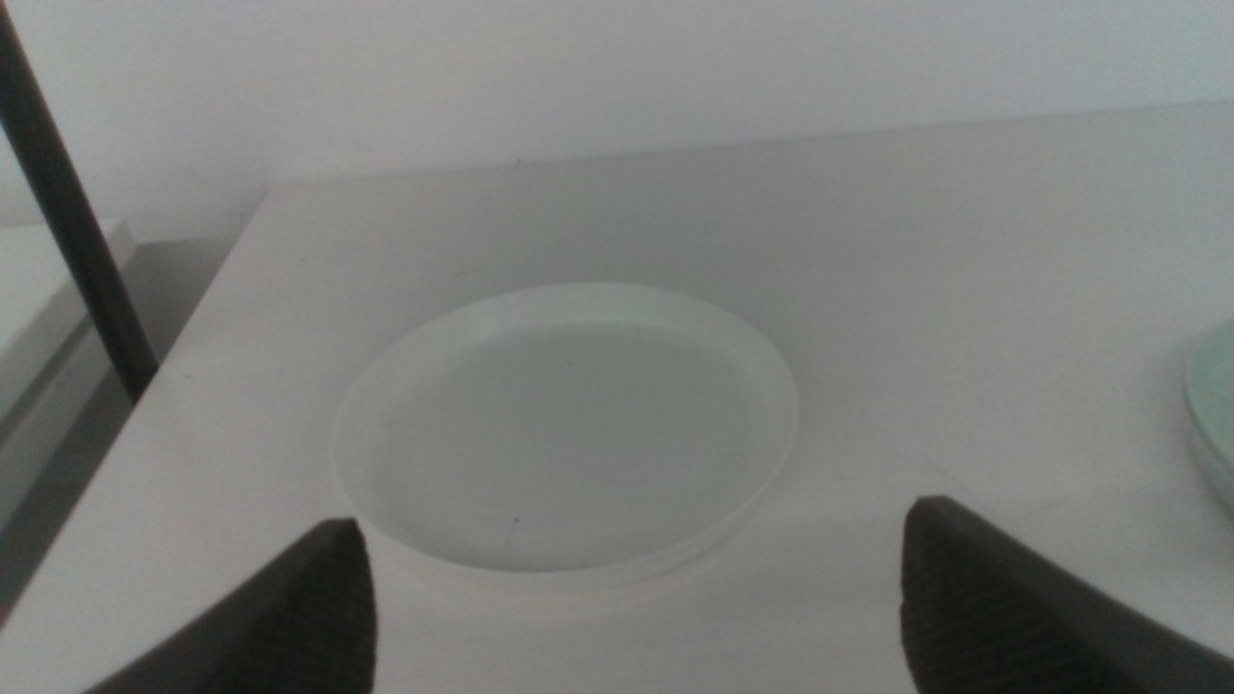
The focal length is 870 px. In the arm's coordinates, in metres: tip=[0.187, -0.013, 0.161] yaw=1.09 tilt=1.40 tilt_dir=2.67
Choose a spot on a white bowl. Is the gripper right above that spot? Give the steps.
White bowl: at (558, 436)
Going straight down, the gripper lands: below the picture
Offset right in the picture ≈ -0.035 m
Offset up in the picture ≈ 0.205 m
Picture right, in the arm's axes = (cos(yaw), sin(yaw)) = (cos(1.09), sin(1.09)) = (0.462, 0.887)
Picture up, in the arm's axes = (-sin(yaw), cos(yaw)) = (-0.887, 0.462)
Move = offset right × picture right + offset up × picture up = -0.035 × (0.462, 0.887) + 0.205 × (-0.887, 0.462) = (-0.198, 0.064) m
New position = tip + move = (0.187, -0.013) + (-0.198, 0.064) = (-0.011, 0.051) m
Distance to move = √((-0.198)² + 0.064²) = 0.208 m
Lined up (within 0.02 m)? 0.208 ≥ 0.02, so no
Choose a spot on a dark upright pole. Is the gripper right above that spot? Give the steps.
Dark upright pole: at (68, 193)
Going straight down, the gripper lands: below the picture
Offset right in the picture ≈ -0.244 m
Offset up in the picture ≈ 0.280 m
Picture right, in the arm's axes = (cos(yaw), sin(yaw)) = (cos(1.09), sin(1.09)) = (0.462, 0.887)
Picture up, in the arm's axes = (-sin(yaw), cos(yaw)) = (-0.887, 0.462)
Move = offset right × picture right + offset up × picture up = -0.244 × (0.462, 0.887) + 0.280 × (-0.887, 0.462) = (-0.361, -0.087) m
New position = tip + move = (0.187, -0.013) + (-0.361, -0.087) = (-0.174, -0.100) m
Distance to move = √((-0.361)² + (-0.087)²) = 0.371 m
Lined up (within 0.02 m)? 0.371 ≥ 0.02, so no
